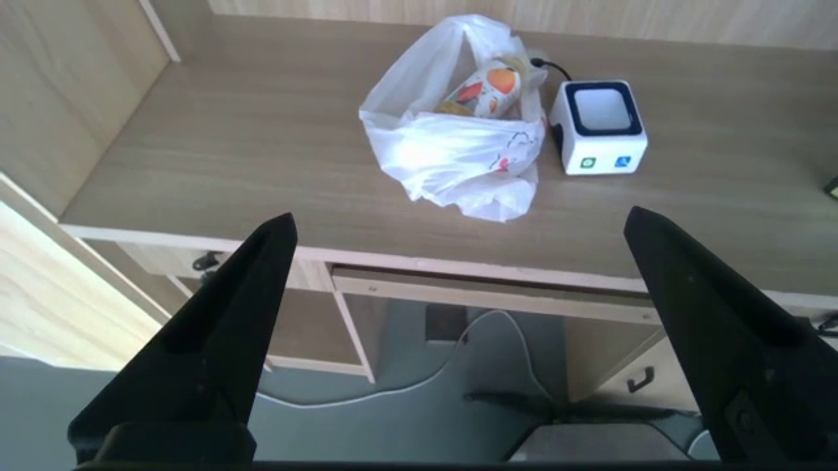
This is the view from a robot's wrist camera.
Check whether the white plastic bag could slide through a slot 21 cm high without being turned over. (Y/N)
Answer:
Y
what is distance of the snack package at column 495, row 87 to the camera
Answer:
Looks like 56.7 cm.
